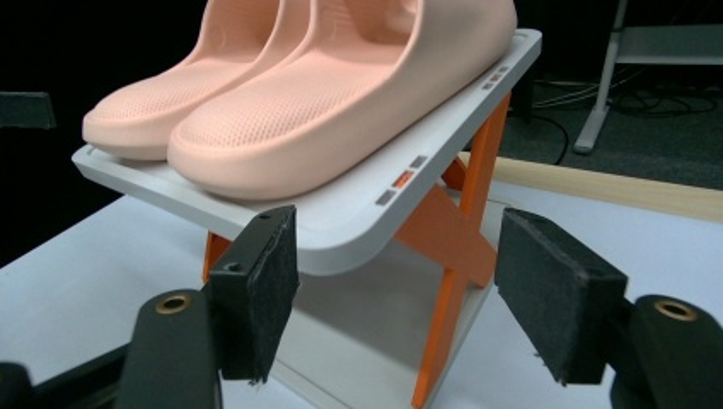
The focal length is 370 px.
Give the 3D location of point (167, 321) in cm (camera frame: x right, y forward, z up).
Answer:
(-3.3, 6.3, -2.0)

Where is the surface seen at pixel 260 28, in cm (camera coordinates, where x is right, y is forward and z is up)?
(-8.4, 30.5, 14.6)

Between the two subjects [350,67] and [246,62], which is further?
[246,62]

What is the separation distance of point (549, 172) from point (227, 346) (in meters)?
0.464

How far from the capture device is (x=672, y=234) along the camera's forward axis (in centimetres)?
31.9

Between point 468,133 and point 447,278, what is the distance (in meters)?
0.087

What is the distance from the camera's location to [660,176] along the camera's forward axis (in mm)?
1367

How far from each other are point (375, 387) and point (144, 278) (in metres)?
0.291

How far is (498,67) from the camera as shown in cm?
22.7

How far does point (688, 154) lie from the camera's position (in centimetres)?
143.3

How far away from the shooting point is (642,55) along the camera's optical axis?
61.91 inches

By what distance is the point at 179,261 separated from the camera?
413 mm

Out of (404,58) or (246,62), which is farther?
(246,62)

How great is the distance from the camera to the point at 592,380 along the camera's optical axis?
6.9cm

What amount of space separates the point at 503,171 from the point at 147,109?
1.321 feet

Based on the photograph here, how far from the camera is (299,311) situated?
31.7 centimetres

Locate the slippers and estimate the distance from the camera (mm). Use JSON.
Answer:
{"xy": [324, 94], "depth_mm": 165}

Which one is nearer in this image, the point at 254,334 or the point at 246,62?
the point at 254,334
